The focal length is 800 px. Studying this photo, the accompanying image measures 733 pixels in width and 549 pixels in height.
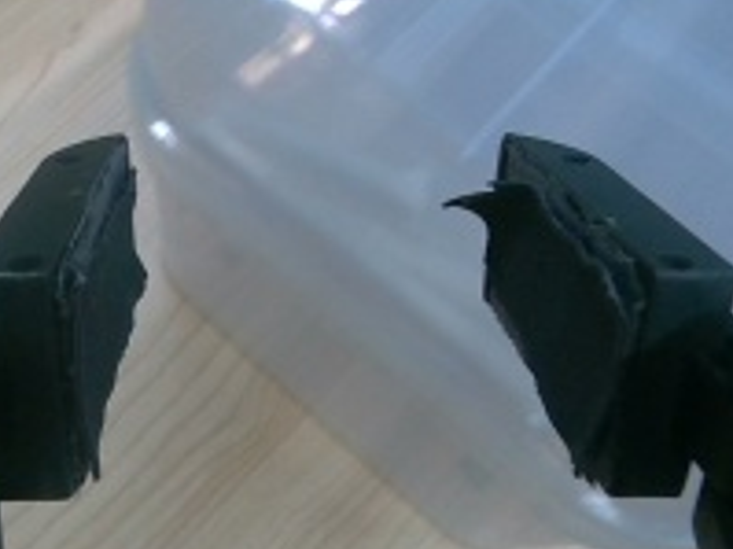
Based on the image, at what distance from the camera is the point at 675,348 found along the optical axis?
84mm

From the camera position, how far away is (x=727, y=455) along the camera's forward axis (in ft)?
0.265

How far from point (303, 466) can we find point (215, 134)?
5.28 inches

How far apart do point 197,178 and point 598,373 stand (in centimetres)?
13.7

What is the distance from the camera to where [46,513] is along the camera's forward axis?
257mm

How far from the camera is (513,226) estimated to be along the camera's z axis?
0.344 feet

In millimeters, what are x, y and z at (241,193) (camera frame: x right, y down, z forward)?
(-31, -20, 195)

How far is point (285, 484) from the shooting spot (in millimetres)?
278

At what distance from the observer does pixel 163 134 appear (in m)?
0.201

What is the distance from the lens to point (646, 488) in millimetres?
90

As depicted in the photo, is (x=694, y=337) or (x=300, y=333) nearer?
(x=694, y=337)

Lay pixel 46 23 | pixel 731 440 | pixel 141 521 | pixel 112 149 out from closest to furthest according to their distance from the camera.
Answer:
pixel 731 440
pixel 112 149
pixel 141 521
pixel 46 23

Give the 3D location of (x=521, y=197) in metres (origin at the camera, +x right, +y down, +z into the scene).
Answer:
(0.019, -0.010, 0.103)

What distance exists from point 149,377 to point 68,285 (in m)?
0.213

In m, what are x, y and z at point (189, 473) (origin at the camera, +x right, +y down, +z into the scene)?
(-0.061, 0.067, 0.272)

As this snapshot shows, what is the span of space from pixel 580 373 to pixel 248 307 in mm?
193

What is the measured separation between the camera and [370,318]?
0.636ft

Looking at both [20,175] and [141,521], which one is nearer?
[141,521]

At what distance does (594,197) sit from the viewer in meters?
0.096

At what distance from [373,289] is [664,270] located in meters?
0.108

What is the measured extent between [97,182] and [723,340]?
0.070 metres

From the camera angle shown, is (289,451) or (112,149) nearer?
(112,149)

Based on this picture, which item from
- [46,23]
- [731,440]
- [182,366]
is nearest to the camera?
[731,440]
